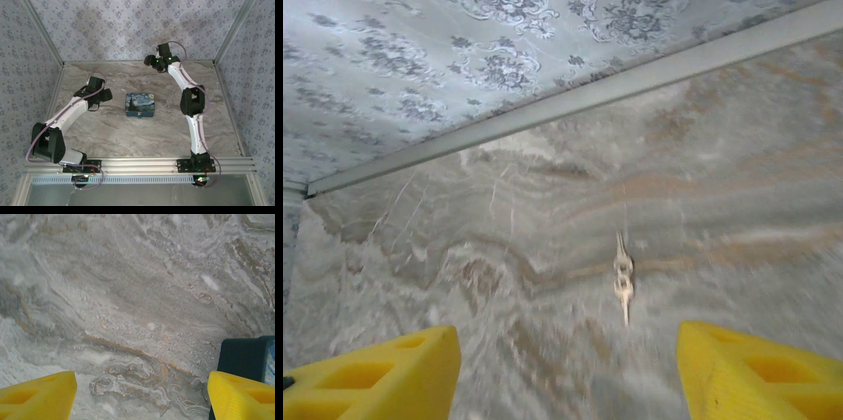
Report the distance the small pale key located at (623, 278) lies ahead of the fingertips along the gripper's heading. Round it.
Around 5 in.

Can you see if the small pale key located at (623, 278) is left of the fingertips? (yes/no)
No.

